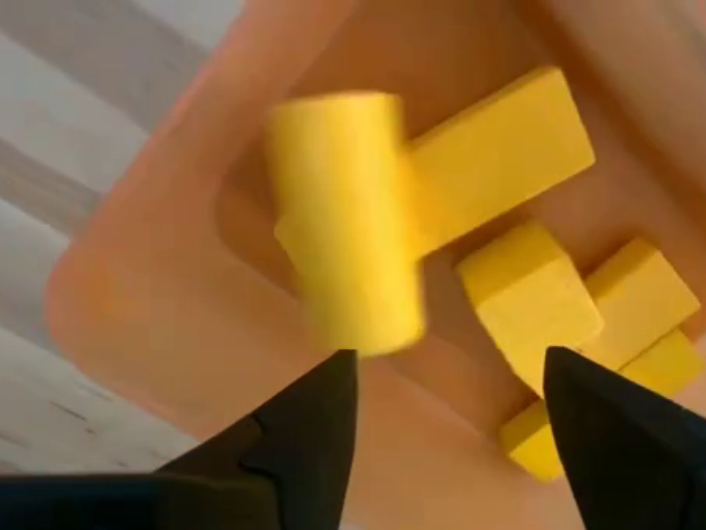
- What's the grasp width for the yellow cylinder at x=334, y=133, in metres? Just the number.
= 0.030
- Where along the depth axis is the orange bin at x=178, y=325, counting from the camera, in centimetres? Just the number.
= 17.7
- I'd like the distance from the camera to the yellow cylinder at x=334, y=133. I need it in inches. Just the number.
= 4.6
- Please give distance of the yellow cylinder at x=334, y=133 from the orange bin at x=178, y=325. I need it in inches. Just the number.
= 3.9
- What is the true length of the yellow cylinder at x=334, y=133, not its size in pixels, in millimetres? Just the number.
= 68
